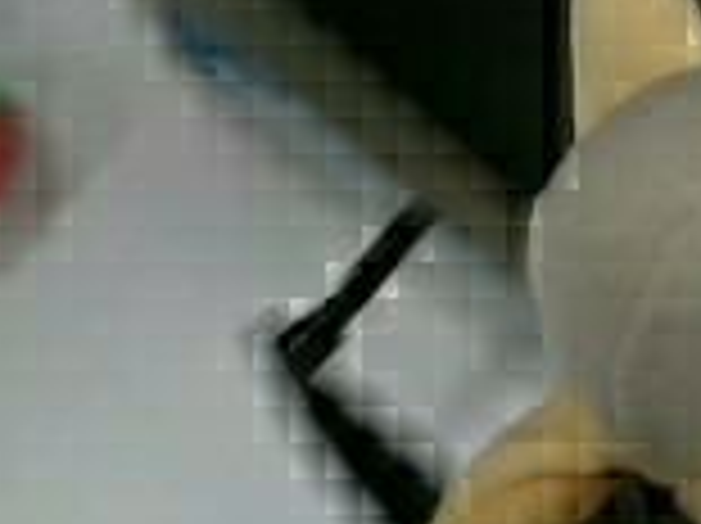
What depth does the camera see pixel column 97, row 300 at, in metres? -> 0.518
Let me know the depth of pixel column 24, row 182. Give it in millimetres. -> 526
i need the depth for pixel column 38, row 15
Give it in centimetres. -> 53.0
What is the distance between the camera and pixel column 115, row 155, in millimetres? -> 521
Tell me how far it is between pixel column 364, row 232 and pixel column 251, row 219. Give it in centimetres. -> 4.1
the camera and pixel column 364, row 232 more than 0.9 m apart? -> No
